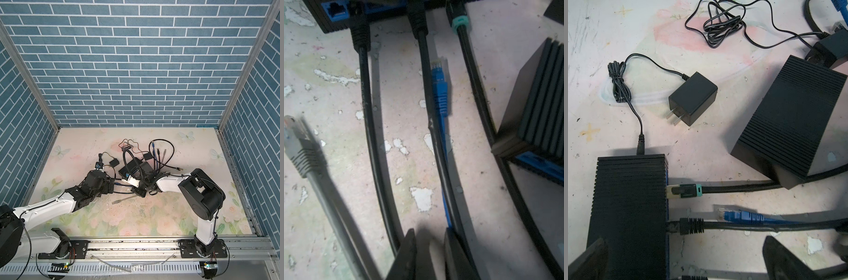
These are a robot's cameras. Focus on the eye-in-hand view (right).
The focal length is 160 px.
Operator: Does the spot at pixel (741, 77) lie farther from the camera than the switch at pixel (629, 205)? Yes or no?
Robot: Yes.
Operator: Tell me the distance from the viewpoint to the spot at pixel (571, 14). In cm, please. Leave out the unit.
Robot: 25.4
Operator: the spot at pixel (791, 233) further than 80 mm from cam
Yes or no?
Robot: Yes.
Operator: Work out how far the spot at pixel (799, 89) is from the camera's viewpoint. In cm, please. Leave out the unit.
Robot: 19.9
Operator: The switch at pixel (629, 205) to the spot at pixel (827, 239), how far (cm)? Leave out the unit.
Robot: 19.2
